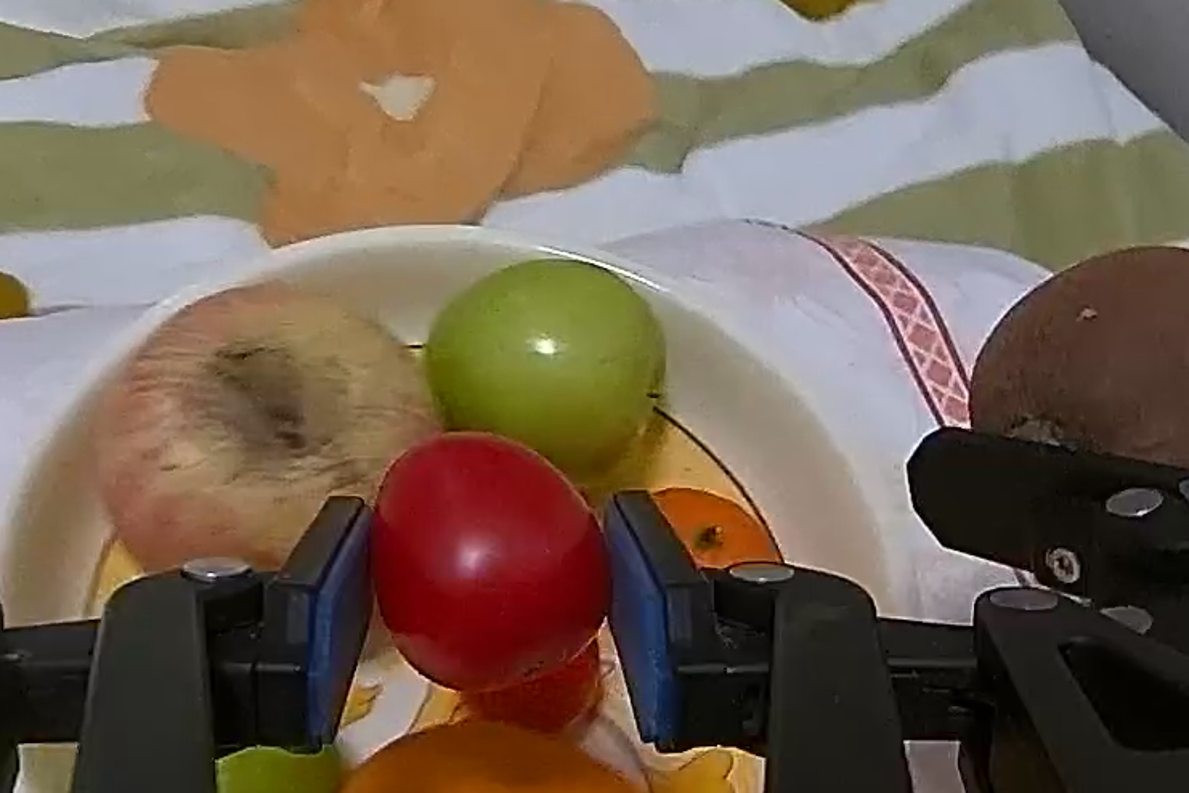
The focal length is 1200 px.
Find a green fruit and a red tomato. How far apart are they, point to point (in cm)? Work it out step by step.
Green fruit: at (546, 353), depth ~ 26.1 cm
Red tomato: at (490, 554), depth ~ 13.8 cm
Offset in the image plane ~ 1.8 cm
Depth offset = 26.1 - 13.8 = 12.3 cm
Total distance = sqrt(offset in the image plane**2 + depth offset**2) = sqrt(1.8**2 + 12.3**2) = 12.4 cm
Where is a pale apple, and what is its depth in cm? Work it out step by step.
Position in the image: (241, 426)
Edges: (107, 526), (382, 325)
Size in the image = sqrt((382 - 107)**2 + (526 - 325)**2) = 341 px
Real size ~ 6.9 cm
Distance from the camera = focal length * real size / size in the image = 1200 * 6.9 / 341 = 24.3 cm
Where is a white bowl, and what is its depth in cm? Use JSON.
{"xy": [811, 426], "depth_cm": 27.5}
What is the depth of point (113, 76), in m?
0.667
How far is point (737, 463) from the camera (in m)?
0.290
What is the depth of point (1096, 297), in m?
0.162
